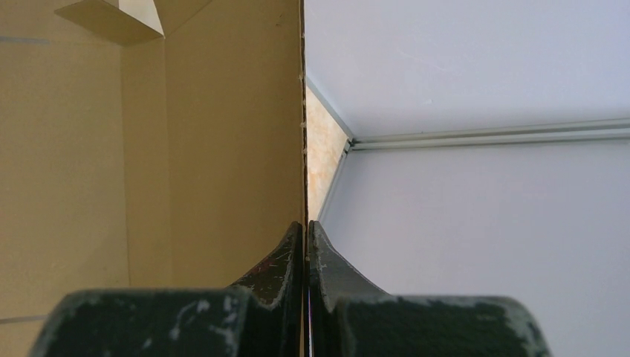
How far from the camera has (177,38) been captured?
0.866ft

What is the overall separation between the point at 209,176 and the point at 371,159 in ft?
2.06

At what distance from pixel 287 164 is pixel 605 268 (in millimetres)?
540

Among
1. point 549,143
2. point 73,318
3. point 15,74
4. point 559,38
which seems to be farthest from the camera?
point 549,143

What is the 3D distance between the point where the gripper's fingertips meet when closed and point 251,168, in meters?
0.08

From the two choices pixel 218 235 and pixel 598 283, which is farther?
pixel 598 283

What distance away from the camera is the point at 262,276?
8.2 centimetres

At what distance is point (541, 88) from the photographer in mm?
531

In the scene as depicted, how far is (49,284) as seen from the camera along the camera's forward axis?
0.885 ft

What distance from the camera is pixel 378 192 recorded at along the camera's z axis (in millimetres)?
760

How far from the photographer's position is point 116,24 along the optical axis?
0.29 meters

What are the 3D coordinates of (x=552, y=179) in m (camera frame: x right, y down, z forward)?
(0.423, -0.002, 0.566)

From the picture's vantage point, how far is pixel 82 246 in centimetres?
28.7

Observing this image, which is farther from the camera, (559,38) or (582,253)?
(582,253)

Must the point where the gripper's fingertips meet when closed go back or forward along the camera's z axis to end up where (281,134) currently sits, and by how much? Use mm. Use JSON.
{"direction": "forward", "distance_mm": 42}

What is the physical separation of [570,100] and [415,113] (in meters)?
0.27

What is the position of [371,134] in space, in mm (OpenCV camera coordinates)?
(145, -117, 822)

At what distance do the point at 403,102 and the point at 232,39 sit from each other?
524mm

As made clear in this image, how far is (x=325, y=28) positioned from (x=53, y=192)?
477 mm

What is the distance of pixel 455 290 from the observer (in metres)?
0.56

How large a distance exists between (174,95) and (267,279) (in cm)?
24.1

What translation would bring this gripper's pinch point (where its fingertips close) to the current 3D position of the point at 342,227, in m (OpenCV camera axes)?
(0.070, 0.090, 0.616)

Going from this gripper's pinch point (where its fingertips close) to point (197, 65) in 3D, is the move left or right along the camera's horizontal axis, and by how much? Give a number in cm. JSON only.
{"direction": "left", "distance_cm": 8.7}

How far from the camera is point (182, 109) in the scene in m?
0.27

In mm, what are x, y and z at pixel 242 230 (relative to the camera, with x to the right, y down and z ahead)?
(-50, 34, 221)

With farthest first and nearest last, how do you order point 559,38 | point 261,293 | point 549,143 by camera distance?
point 549,143, point 559,38, point 261,293
